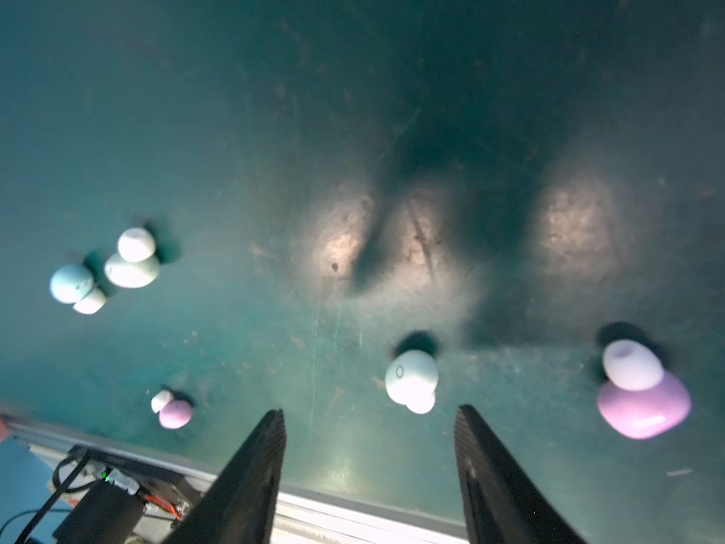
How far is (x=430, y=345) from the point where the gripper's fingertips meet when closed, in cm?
3.7

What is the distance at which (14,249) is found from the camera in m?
0.17

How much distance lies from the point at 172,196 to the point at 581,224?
0.431 feet

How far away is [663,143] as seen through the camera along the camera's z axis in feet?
0.21

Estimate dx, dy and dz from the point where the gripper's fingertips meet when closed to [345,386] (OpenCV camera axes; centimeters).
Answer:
(-0.7, 0.4, 4.6)

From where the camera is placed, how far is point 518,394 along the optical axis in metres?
0.11

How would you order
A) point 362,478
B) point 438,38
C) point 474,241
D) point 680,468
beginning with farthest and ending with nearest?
1. point 362,478
2. point 680,468
3. point 474,241
4. point 438,38

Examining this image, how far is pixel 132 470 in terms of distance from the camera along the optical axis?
31.7 cm

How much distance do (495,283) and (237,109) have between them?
9.0cm

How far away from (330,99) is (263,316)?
8.9cm

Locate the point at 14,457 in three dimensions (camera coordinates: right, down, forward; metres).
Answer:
(-0.553, 0.274, 0.494)

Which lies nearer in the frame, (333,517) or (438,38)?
(438,38)

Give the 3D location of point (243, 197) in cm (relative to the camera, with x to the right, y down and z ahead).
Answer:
(-4.1, -2.4, 10.2)

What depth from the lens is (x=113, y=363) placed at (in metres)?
0.21

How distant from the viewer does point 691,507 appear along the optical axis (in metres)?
0.12

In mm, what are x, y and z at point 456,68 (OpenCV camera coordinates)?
(21, -43, 66)

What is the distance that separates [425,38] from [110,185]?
0.416 ft

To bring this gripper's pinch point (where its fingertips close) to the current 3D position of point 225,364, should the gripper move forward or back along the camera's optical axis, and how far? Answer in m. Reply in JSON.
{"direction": "forward", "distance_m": 0.068}

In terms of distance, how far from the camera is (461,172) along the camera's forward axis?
78 mm

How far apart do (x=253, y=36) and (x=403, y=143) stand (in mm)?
46

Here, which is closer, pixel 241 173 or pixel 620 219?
pixel 620 219

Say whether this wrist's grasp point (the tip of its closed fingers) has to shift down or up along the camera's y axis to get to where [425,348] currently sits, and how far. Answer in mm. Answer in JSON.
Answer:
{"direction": "up", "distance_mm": 19}

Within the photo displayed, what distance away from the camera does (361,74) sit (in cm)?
7.2

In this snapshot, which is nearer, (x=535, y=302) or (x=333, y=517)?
(x=535, y=302)

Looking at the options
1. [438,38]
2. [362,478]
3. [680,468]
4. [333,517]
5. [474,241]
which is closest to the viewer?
[438,38]

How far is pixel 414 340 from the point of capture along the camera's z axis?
11.5 cm

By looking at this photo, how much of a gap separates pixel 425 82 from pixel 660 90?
46 mm
